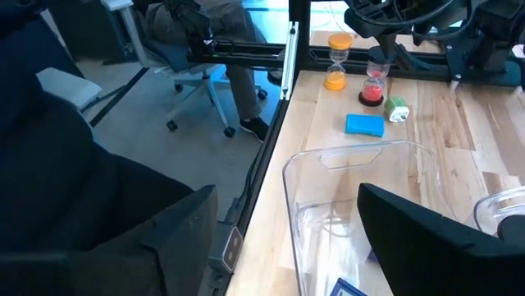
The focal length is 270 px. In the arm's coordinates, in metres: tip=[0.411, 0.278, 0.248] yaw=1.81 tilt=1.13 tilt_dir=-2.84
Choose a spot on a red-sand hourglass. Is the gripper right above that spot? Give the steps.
Red-sand hourglass: at (371, 94)
Where the gripper would land: below the picture
Gap right in the picture ≈ 0.153 m
Gap up in the picture ≈ 0.354 m
Picture right, in the arm's axes = (cos(yaw), sin(yaw)) = (cos(1.81), sin(1.81)) = (-0.237, 0.972)
Picture up, in the arm's axes = (-sin(yaw), cos(yaw)) = (-0.972, -0.237)
Move = gap right × picture right + gap up × picture up = 0.153 × (-0.237, 0.972) + 0.354 × (-0.972, -0.237) = (-0.380, 0.065) m
New position = tip + move = (0.411, 0.278) + (-0.380, 0.065) = (0.031, 0.343) m
Distance to move = √((-0.380)² + 0.065²) = 0.386 m
Lined up (within 0.02 m)? 0.386 ≥ 0.02, so no
